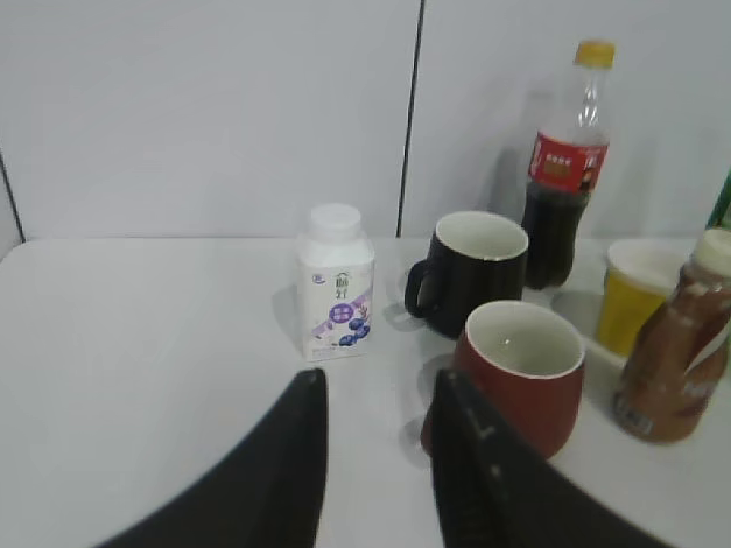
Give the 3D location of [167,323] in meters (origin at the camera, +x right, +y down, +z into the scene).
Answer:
(-0.172, 0.043, 0.502)

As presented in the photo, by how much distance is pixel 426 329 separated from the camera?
1.680ft

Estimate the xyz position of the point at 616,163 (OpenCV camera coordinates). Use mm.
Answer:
(275, -121, 629)

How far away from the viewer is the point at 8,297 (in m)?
0.523

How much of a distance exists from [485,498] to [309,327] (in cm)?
38.2

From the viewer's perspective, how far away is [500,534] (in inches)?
2.61

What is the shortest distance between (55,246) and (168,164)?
14.9 centimetres

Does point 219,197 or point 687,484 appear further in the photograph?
point 219,197

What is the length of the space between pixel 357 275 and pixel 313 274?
0.034 m

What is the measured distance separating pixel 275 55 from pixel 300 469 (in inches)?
19.61

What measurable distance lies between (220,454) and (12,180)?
0.372 metres

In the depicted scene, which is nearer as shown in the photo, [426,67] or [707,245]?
[707,245]

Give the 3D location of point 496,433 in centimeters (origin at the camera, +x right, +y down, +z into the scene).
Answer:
(2.0, 2.5, 9.0)

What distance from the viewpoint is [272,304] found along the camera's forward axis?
53.2cm

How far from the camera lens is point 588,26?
539 mm

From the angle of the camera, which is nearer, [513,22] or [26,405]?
[26,405]

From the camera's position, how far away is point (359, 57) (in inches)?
20.94

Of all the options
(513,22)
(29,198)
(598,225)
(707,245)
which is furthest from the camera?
(598,225)

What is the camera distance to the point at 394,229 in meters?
0.640

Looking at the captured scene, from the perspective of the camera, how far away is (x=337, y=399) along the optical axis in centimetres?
43.7

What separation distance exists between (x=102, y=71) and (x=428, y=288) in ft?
1.152

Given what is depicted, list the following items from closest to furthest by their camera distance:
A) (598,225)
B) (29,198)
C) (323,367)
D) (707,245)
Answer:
1. (707,245)
2. (323,367)
3. (29,198)
4. (598,225)

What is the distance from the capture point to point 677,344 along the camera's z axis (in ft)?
1.231
